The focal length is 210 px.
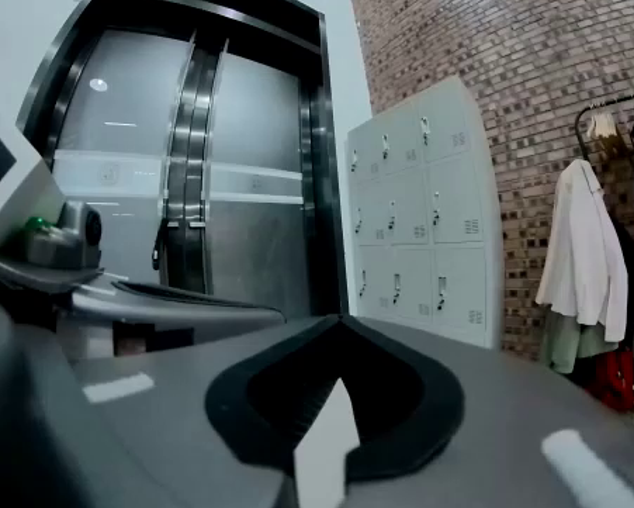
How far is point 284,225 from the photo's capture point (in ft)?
4.768

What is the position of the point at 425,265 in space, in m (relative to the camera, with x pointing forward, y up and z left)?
(1.068, -0.076, -0.582)

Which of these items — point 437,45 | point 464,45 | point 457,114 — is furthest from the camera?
point 437,45

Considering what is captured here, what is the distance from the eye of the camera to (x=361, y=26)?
1563 mm

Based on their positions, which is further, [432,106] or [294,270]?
[294,270]

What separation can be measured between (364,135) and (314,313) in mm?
1341

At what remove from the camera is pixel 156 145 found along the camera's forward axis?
96.4 cm

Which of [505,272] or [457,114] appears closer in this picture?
[457,114]

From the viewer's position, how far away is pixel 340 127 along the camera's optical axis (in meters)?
1.450

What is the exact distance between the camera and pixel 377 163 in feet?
4.117

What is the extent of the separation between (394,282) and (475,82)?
1.496 m

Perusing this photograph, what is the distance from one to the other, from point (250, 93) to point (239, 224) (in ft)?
3.154

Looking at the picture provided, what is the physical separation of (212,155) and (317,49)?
1276 mm

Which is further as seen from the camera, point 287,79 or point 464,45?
point 287,79

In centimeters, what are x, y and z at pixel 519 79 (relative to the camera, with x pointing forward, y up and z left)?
(66.5, 103.0, -123.5)

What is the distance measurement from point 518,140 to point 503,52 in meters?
0.659

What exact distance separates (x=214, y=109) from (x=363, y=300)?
1.645m

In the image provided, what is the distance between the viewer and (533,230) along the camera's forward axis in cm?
84.5

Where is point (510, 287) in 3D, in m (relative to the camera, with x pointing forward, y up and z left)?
(0.996, -0.261, -1.160)

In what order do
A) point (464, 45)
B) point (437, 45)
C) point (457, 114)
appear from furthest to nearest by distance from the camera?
point (437, 45), point (464, 45), point (457, 114)

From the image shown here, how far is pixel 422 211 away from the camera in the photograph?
1.042 meters

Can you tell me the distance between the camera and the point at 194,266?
3.766ft

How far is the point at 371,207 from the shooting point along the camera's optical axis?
1337 millimetres
